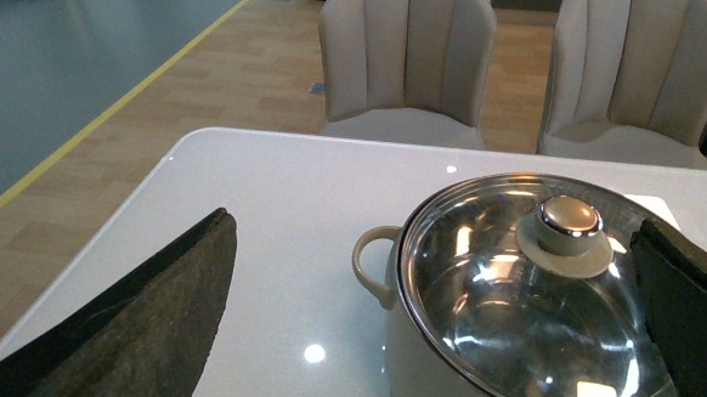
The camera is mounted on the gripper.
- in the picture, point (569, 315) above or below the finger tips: below
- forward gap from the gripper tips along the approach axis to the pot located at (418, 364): 0.13 meters
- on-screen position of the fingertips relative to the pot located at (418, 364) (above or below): above
